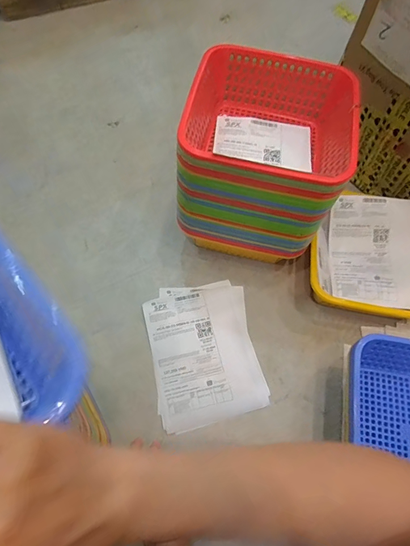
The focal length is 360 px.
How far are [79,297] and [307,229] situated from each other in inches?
15.20

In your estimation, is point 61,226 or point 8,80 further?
point 8,80

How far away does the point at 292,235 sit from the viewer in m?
0.526

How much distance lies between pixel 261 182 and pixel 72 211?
16.16 inches

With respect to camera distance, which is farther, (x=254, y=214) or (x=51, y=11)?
(x=51, y=11)

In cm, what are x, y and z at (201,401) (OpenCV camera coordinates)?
(-0.6, 19.5, 53.7)

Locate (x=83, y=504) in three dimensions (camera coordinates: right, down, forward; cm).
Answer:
(-6.0, 11.4, 17.5)

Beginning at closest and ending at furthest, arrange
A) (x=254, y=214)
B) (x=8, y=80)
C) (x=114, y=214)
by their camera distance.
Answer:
(x=254, y=214), (x=114, y=214), (x=8, y=80)

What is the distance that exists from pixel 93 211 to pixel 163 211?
0.136m

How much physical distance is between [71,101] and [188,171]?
535mm

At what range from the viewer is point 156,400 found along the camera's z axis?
0.543m

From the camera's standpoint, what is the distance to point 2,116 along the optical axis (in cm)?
78.4

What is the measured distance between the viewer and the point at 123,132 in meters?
0.797

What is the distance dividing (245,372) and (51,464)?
0.421 meters

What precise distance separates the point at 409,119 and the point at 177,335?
51.2cm

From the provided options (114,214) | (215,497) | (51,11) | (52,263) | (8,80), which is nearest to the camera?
(215,497)

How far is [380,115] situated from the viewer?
24.08 inches

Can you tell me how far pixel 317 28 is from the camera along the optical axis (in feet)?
3.214

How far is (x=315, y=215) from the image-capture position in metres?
0.480

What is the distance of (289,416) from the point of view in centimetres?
54.2

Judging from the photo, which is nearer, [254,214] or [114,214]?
[254,214]

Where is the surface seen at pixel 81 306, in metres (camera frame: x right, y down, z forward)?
(-0.207, 0.057, 0.598)

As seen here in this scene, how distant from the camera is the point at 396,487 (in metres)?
0.249
